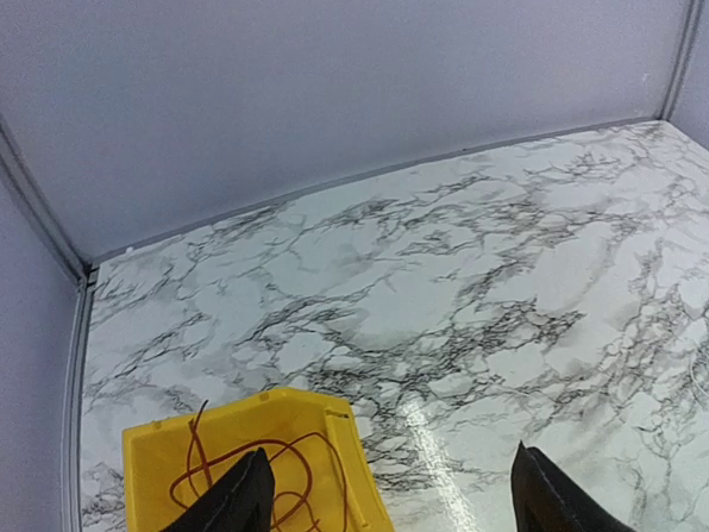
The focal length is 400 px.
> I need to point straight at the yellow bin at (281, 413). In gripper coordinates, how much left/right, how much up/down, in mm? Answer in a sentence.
The sideways and vertical offset from the gripper's axis to the yellow bin at (281, 413) is 81 mm to the left and 129 mm down.
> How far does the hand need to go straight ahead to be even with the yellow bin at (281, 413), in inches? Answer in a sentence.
In the pointing direction, the distance still to close between the jaws and the yellow bin at (281, 413) is 5.6 in.
